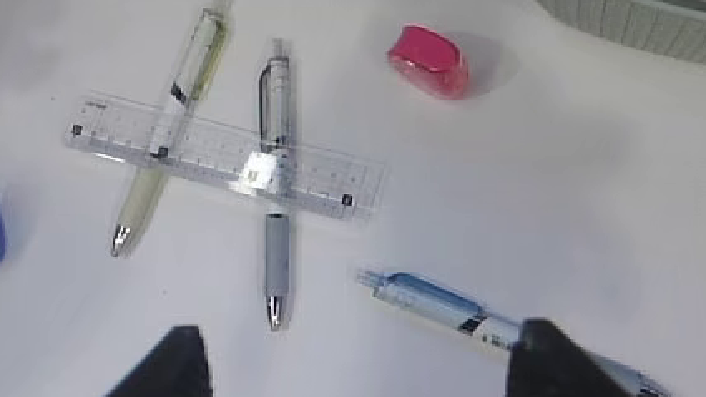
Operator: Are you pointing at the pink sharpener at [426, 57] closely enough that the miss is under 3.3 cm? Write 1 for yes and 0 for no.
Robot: 0
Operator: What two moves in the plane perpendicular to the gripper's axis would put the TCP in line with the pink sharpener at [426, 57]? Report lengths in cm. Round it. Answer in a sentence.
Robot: It's 4 cm to the right and 3 cm down in the gripper's frame.
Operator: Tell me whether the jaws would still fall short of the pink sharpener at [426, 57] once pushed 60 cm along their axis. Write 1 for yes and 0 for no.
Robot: 0
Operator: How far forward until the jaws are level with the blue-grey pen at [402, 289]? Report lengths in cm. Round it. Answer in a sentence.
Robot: Only counting the approach direction, the blue-grey pen at [402, 289] is forward of the fingertip plane by 22 cm.
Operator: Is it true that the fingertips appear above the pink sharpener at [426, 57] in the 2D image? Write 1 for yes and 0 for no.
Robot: 0.
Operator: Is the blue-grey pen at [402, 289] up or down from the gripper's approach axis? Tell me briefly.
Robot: Go down.
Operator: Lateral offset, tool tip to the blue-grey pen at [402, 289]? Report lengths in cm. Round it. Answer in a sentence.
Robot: I need to move sideways to line up with the blue-grey pen at [402, 289], and the move is 3 cm to the right.
